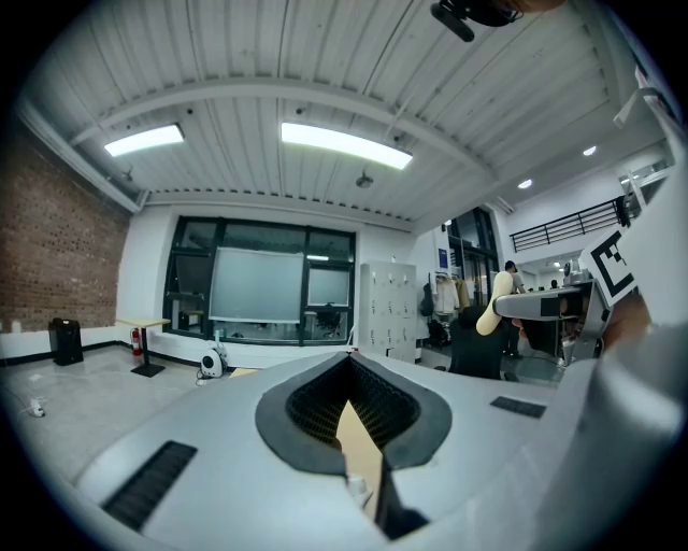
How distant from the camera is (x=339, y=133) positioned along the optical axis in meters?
1.029

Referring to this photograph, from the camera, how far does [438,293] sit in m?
2.978

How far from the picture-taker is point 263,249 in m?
2.636

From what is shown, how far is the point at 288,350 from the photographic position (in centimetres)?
237.6

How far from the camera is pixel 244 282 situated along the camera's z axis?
8.003ft

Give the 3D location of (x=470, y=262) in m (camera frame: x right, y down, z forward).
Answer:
(3.769, -0.368, 4.214)

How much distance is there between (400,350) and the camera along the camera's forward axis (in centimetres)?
228.1

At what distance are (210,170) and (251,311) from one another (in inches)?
87.01

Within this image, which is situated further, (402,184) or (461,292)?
(461,292)

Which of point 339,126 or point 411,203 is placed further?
point 411,203

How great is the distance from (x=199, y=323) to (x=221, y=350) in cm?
79.0

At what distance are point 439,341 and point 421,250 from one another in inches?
74.12

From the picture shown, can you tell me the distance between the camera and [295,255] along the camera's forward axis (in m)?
2.765

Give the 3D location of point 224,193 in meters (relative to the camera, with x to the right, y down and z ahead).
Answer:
(-1.974, -1.315, 2.107)

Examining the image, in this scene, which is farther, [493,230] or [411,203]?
[493,230]

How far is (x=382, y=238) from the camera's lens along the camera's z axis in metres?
3.003

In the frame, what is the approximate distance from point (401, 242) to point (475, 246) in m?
3.253
